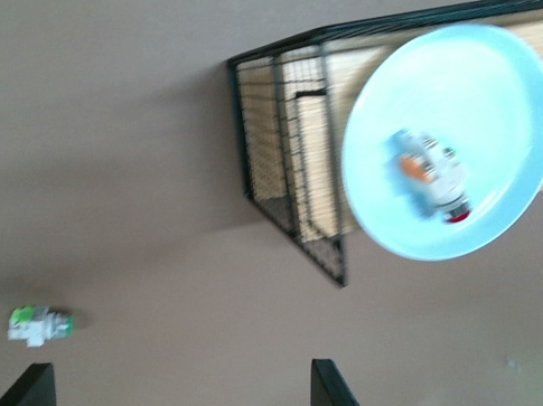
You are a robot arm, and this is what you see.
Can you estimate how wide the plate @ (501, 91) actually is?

Width-wise, the plate @ (501, 91) comes in at 0.188 m.

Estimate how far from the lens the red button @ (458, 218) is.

The distance from the camera to the red button @ (458, 218) is 0.339 m.

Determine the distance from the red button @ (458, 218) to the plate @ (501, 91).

Between the red button @ (458, 218) and the plate @ (501, 91), the distance is 0.109 m.

